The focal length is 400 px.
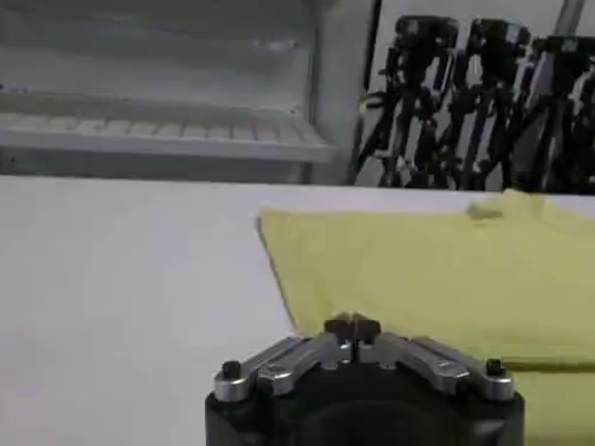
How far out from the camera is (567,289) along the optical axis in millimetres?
347

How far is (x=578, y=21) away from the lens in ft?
4.978

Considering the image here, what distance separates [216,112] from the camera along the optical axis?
3.861ft

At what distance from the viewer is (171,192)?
46.7cm

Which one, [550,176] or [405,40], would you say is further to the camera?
[550,176]

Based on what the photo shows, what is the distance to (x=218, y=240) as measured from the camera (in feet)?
1.240

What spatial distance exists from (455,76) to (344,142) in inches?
17.42

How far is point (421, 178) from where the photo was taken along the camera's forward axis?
3.501 ft

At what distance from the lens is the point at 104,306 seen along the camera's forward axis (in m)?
0.279

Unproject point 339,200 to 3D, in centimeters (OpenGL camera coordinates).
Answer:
(5.3, 2.8, -49.4)

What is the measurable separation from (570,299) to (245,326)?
0.916 ft

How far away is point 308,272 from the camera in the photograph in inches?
13.14

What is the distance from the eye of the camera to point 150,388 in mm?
220

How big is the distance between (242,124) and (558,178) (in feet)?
3.432

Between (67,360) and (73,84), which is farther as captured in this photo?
(73,84)

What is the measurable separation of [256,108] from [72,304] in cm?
107.6

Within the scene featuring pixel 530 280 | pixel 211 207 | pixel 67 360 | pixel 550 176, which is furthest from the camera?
pixel 550 176

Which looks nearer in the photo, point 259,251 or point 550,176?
point 259,251

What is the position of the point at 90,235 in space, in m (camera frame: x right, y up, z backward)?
(-0.181, -0.011, -0.363)

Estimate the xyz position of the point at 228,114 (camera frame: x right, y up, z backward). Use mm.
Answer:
(-195, 310, -1165)

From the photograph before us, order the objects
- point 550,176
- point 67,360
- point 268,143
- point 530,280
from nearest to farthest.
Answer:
point 67,360 → point 530,280 → point 268,143 → point 550,176

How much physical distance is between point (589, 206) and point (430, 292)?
42.6 centimetres

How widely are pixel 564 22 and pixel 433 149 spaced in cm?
106.4
